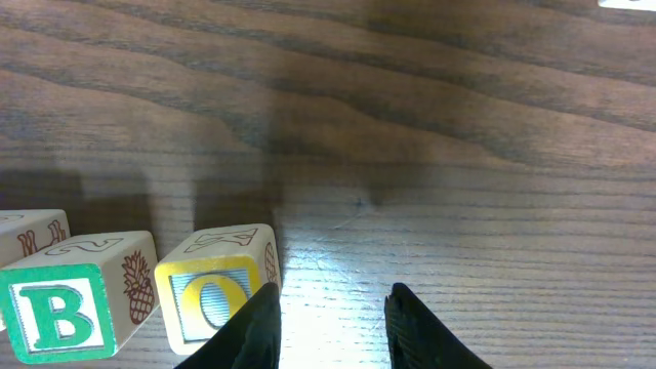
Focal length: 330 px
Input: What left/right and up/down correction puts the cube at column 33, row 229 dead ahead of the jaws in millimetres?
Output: 95 mm left and 12 mm up
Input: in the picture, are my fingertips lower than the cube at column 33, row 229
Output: yes
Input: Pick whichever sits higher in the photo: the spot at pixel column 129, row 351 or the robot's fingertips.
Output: the robot's fingertips
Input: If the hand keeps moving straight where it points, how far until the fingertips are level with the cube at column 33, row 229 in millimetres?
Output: 18 mm
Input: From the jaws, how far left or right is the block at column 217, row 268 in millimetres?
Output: 31 mm left
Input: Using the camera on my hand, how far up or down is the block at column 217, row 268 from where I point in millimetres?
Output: 9 mm up
